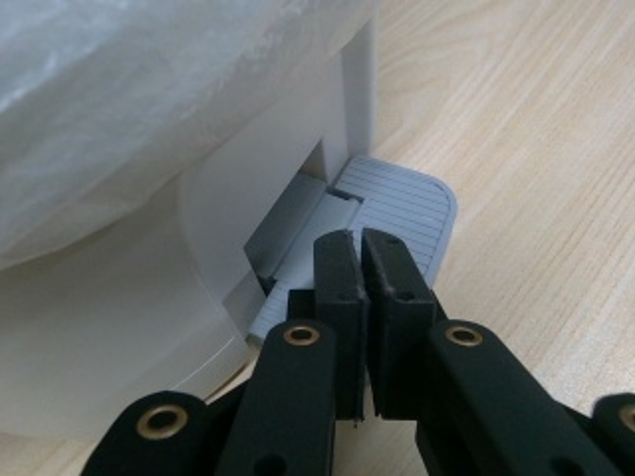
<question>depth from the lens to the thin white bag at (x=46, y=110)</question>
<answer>around 33 millimetres</answer>
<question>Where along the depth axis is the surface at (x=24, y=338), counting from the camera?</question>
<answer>around 68 millimetres</answer>
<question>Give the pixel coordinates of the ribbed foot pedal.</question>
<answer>(x=407, y=199)</answer>
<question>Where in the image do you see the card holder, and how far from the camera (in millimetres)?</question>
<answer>not in view</answer>
